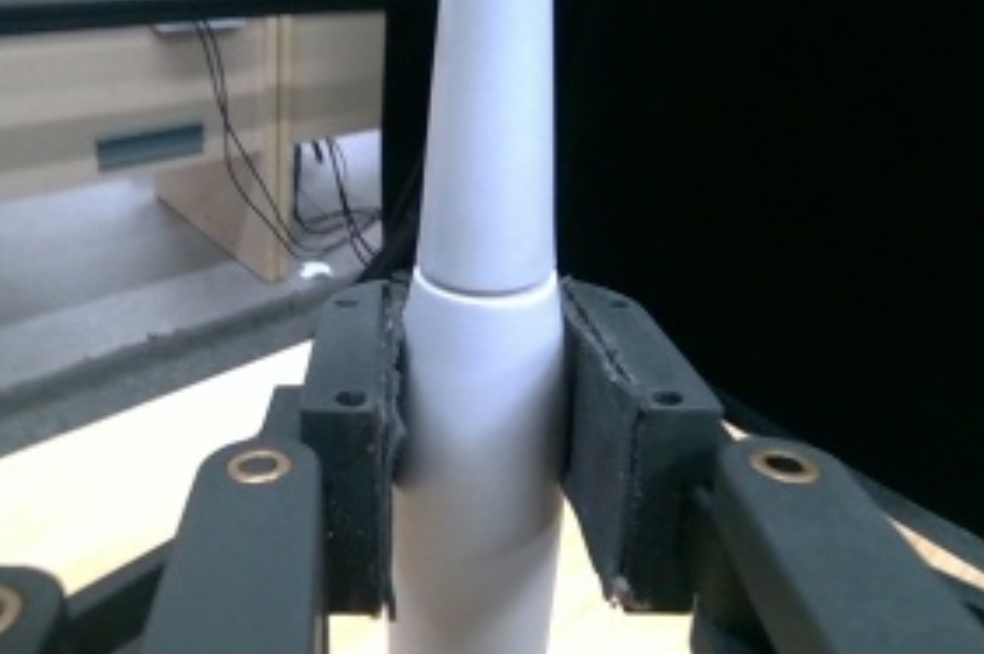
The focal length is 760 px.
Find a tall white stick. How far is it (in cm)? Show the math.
Pixel: (474, 491)
Opposite edges: (410, 302), (557, 306)
Apparent size = √((557 - 410)² + (306 - 302)²) = 147 px
Physical size ≈ 1.8 cm
Distance from the camera = focal length · physical size / apparent size = 760 · 1.8 / 147 = 9.3 cm
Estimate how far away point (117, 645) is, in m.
0.07
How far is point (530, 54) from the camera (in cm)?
8.6
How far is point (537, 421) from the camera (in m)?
0.10
